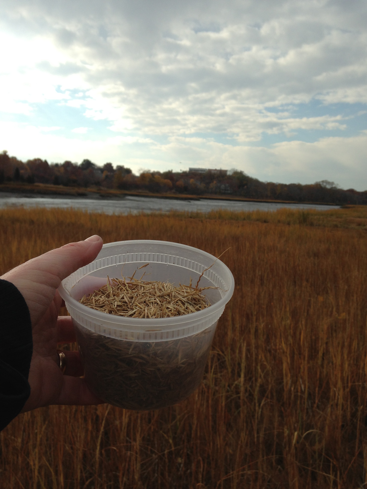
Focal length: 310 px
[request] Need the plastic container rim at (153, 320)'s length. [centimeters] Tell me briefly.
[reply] close to 11cm
